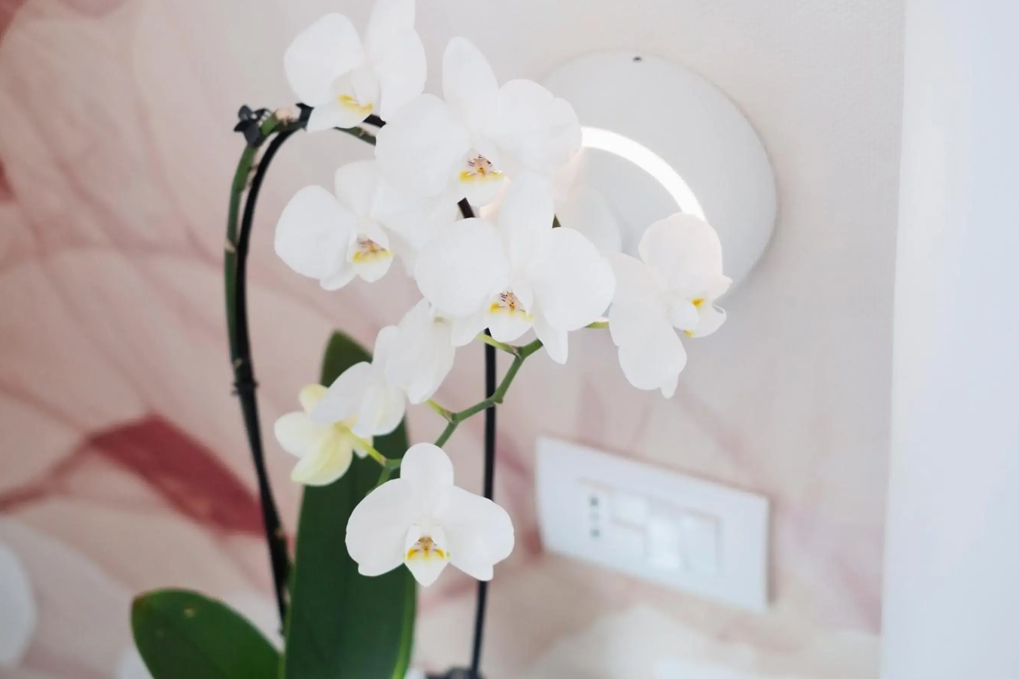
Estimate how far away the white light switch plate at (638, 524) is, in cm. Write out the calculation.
Endpoints: (535, 490), (768, 557)
Physical span ≈ 21.0 cm
Apparent span = sqrt((768 - 535)^2 + (557 - 490)^2) = 242 px
Focal length ≈ 930 px
Depth = focal length * physical span / apparent span = 930 * 21.0 / 242 = 80.7 cm
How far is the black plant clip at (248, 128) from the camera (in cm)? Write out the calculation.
Endpoints: (260, 108), (254, 147)
Physical span ≈ 2.4 cm
Apparent span = sqrt((260 - 254)^2 + (147 - 108)^2) = 39 px
Depth = focal length * physical span / apparent span = 930 * 2.4 / 39 = 57.2 cm
